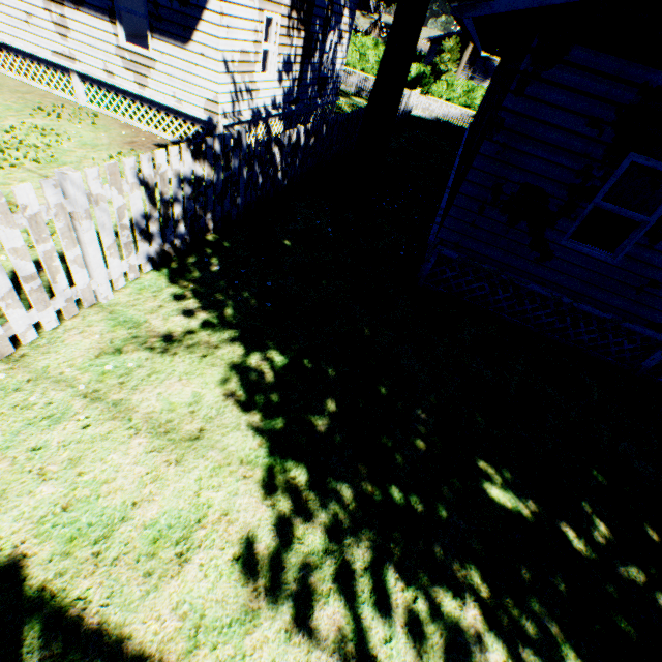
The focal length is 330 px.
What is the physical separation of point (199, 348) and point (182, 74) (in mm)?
8541

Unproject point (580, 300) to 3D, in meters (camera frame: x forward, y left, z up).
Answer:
(6.66, -5.03, 0.61)

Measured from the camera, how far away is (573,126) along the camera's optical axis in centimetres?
519

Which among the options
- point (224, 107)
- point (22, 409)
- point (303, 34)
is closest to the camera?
point (22, 409)

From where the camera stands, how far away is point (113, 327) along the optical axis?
191 inches

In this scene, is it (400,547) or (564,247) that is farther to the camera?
(564,247)

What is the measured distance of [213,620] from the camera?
2.89 meters

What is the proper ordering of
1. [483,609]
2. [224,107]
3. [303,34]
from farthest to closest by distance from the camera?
[303,34] → [224,107] → [483,609]

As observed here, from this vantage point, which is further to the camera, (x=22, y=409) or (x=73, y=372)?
(x=73, y=372)

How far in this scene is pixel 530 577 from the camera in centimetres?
374

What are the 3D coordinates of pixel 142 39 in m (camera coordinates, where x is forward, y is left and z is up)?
(15.84, 9.04, 13.94)

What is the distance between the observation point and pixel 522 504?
437 centimetres

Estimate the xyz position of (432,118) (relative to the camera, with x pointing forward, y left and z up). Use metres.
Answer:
(25.61, -7.88, 16.45)

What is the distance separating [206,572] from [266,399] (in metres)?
2.00

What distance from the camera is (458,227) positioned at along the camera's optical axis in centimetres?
665

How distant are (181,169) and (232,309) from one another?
2.48 m

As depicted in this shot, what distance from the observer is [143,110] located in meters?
10.1

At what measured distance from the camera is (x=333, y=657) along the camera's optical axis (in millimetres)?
2900

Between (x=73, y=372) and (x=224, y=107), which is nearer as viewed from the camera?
(x=73, y=372)

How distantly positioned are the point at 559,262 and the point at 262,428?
6.26 metres

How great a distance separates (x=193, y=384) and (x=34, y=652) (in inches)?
104

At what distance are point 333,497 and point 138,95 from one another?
12231mm

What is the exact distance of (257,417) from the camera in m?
4.36
